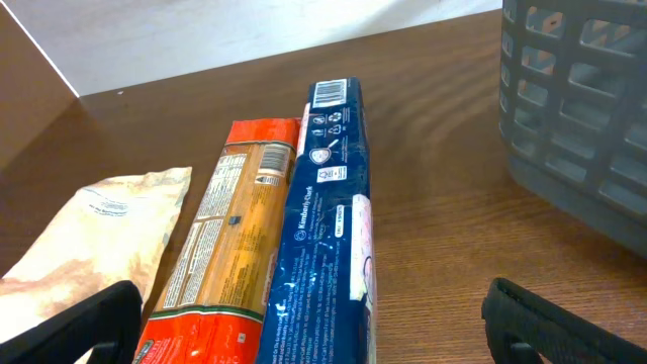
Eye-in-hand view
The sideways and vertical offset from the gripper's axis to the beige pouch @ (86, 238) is 232 millimetres left and 116 millimetres down.
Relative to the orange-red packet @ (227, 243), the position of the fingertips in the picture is lower.
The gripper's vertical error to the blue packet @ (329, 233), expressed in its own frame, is 43 millimetres down.
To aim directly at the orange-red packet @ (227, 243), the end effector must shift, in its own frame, down.
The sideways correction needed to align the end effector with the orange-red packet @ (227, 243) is 77 millimetres left.
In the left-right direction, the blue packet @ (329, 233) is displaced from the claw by 3 millimetres right.
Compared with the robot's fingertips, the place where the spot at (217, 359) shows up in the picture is lower.
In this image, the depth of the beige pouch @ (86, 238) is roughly 317 millimetres.
